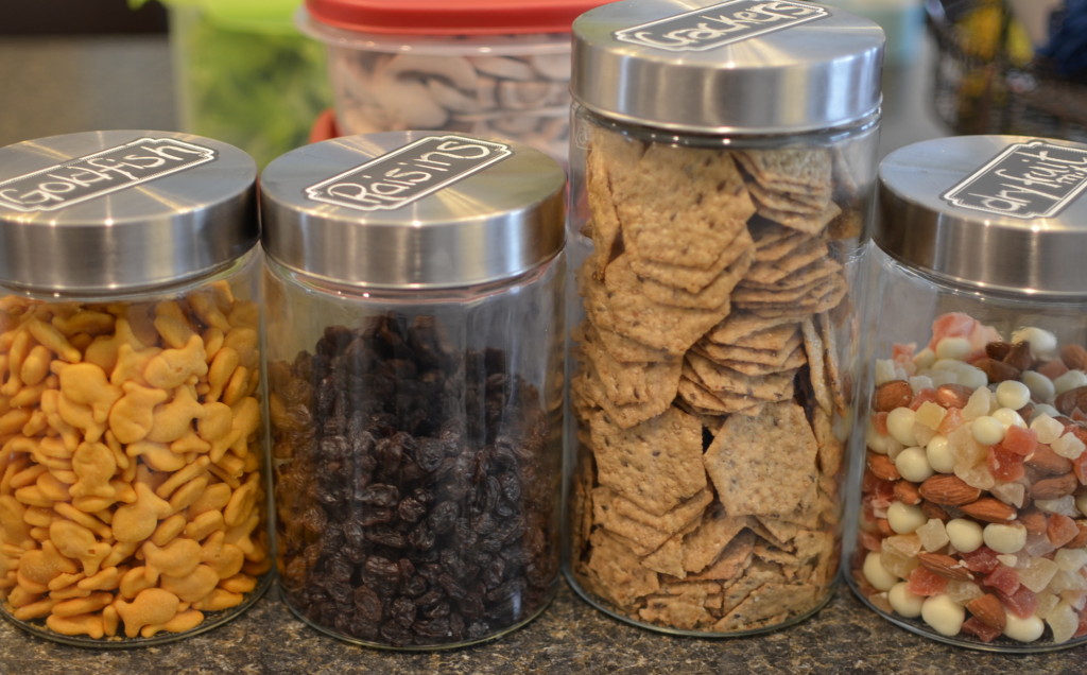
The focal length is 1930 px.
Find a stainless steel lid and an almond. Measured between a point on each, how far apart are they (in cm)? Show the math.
Stainless steel lid: at (413, 210), depth ≈ 62.5 cm
Almond: at (948, 490), depth ≈ 66.1 cm
Offset in the image plane ≈ 20.4 cm
Depth offset = 66.1 - 62.5 = 3.6 cm
Distance = sqrt(offset in the image plane^2 + depth offset^2) = sqrt(20.4^2 + 3.6^2) = 20.7 cm
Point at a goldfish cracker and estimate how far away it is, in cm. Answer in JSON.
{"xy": [147, 610], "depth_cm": 67.4}
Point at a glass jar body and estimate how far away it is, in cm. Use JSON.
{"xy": [712, 369], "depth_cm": 64.7}
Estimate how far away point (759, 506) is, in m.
0.667
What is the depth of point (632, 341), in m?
0.651
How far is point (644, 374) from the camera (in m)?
0.653
